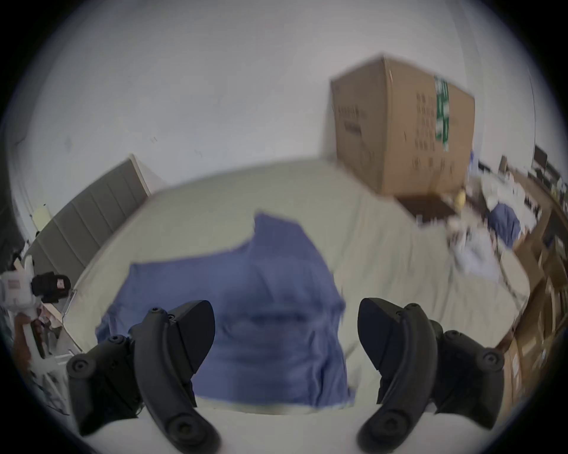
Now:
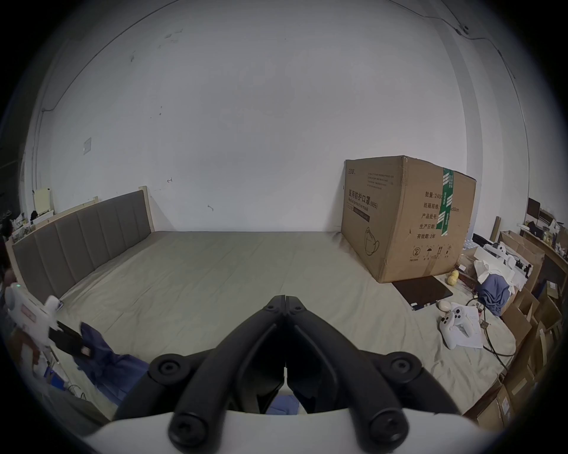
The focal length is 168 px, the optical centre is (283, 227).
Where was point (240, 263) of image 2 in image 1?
[232, 195]
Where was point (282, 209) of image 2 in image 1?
[271, 138]
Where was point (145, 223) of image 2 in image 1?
[139, 189]
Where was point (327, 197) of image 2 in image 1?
[317, 120]
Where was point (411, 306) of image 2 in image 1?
[416, 220]
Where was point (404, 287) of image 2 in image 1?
[407, 201]
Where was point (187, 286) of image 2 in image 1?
[181, 227]
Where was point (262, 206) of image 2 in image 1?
[249, 140]
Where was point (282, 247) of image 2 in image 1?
[274, 174]
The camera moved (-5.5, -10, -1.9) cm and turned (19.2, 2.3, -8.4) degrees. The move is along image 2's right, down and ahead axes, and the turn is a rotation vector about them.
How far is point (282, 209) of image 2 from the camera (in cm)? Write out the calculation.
Same point in image 1: (271, 138)
Lens distortion: too large to triangulate
Estimated depth ~ 111.9 cm
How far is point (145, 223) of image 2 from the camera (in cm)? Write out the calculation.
Same point in image 1: (139, 189)
Lens distortion: too large to triangulate
Estimated depth ~ 104.1 cm
